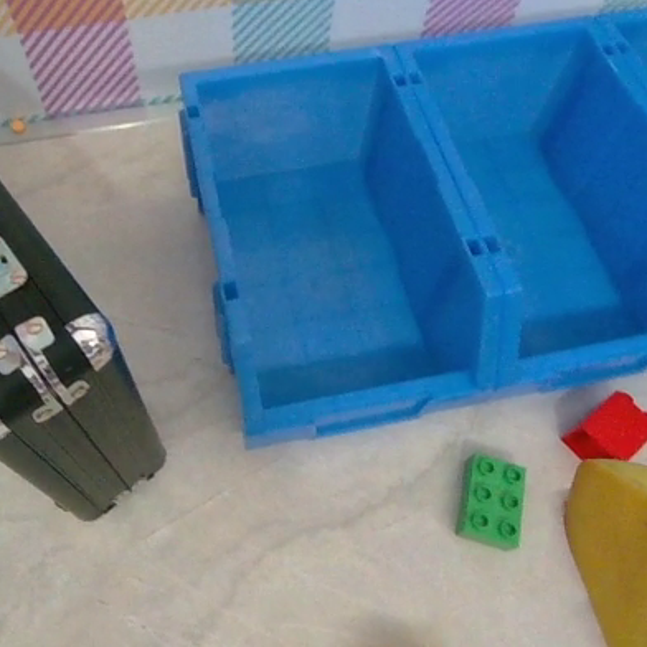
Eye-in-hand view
Input: Along the camera's depth axis, is the black case seen at (x=30, y=382) closer or farther than the small green lego seen at (x=492, y=499)?
[1] closer
[2] farther
Output: [1]
Input: The blue tray seen at (x=462, y=218) is where the black case seen at (x=30, y=382) needs to go. Does it have to move closer to the camera or farther from the camera?
[1] farther
[2] closer
Output: [1]
Input: Tell me if the gripper is on the right or left side of the blue tray seen at (x=462, y=218) as shown in the photo.
[1] right
[2] left
Output: [2]
